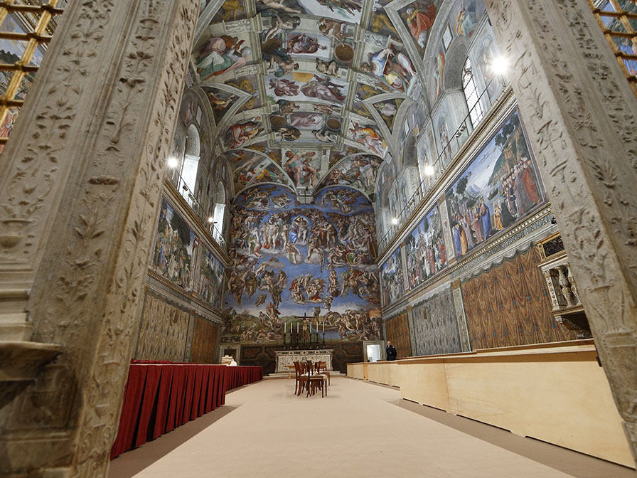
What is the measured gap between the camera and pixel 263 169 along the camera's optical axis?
20709 millimetres

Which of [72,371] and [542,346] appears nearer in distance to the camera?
[72,371]

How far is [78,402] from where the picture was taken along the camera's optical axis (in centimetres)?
139

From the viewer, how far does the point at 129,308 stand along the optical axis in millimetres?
1724

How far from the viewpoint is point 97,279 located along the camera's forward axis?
5.13 ft

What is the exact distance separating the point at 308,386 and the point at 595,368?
621 centimetres

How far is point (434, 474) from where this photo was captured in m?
2.16

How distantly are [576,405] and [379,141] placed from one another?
16.6 m

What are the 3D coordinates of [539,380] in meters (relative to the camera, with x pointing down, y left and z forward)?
(1.36, -2.12, 2.82)

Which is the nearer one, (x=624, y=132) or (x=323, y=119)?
(x=624, y=132)

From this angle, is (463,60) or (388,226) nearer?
(463,60)

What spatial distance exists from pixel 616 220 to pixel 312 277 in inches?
711

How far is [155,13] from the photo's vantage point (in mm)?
2291

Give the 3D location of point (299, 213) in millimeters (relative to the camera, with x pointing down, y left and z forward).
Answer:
(-1751, 1259, 21317)

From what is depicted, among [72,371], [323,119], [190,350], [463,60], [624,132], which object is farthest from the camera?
[323,119]

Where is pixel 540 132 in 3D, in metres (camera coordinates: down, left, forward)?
(-0.82, -1.71, 2.27)

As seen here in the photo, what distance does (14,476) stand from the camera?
1.28 metres

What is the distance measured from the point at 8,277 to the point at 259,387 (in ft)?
33.3

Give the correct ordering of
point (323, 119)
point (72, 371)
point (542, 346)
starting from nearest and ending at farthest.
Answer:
point (72, 371) → point (542, 346) → point (323, 119)

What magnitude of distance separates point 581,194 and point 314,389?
7.27 m

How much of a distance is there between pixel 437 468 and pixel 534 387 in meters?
1.39

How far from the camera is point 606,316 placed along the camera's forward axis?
171 cm

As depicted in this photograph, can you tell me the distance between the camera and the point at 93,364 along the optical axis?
1446mm
